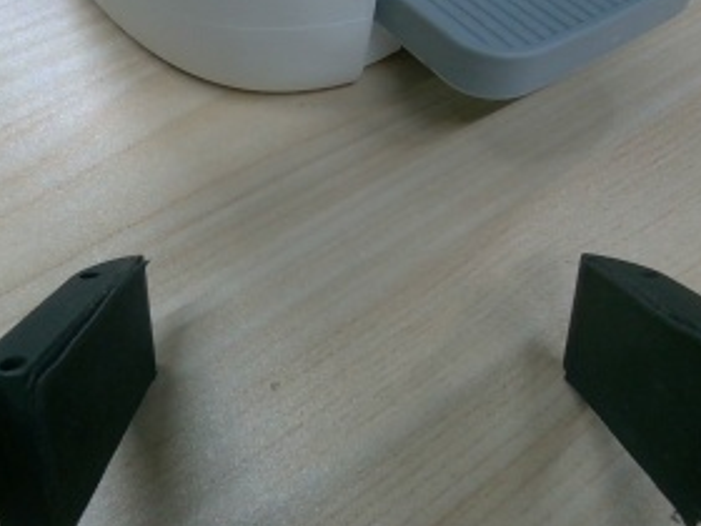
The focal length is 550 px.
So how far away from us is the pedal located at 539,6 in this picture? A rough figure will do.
0.11 m

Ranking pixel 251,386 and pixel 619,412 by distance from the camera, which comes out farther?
Pixel 251,386

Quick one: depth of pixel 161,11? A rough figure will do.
0.12 m

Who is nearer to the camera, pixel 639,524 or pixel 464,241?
Pixel 639,524

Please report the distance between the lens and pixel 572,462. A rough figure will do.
0.10 m

